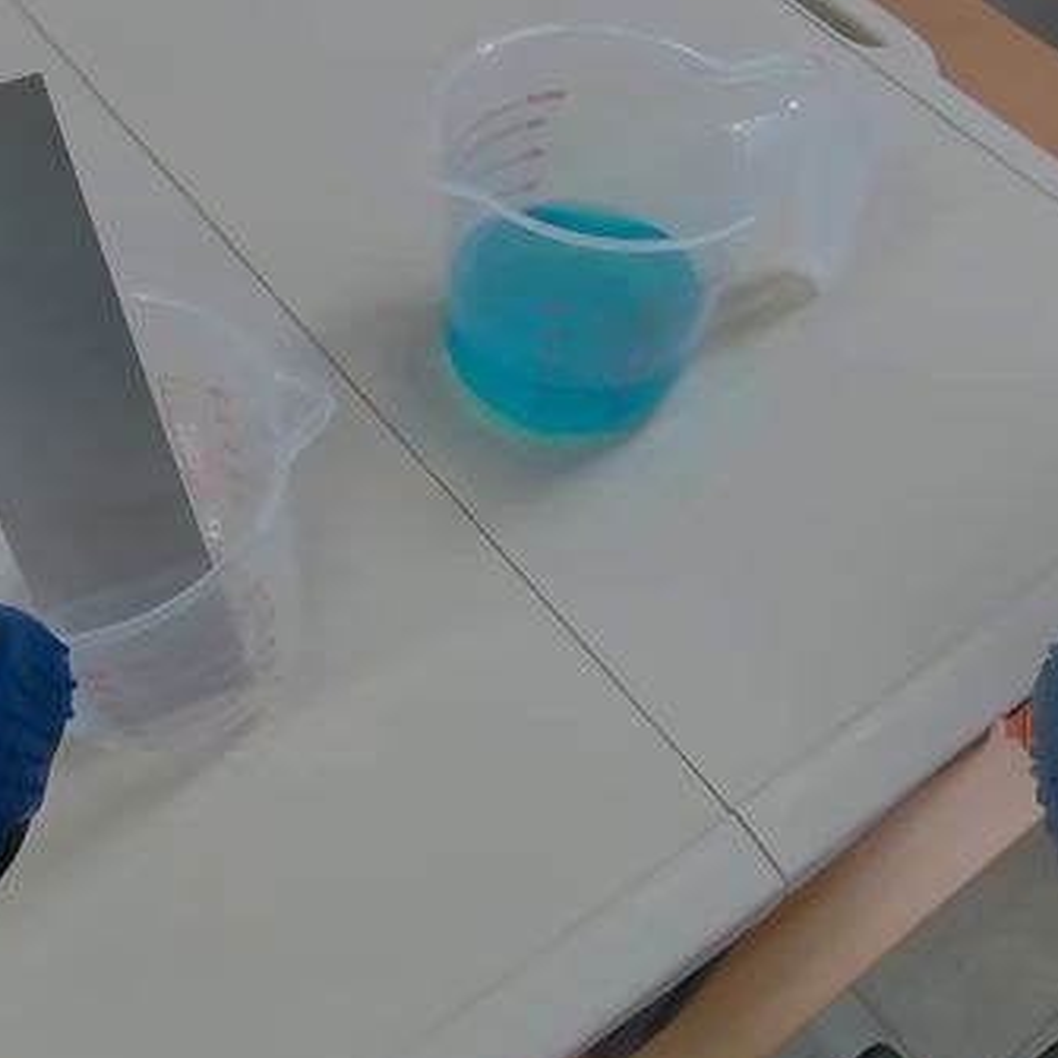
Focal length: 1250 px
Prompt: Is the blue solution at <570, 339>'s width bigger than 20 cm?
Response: No

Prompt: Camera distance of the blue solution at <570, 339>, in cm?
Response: 34.0

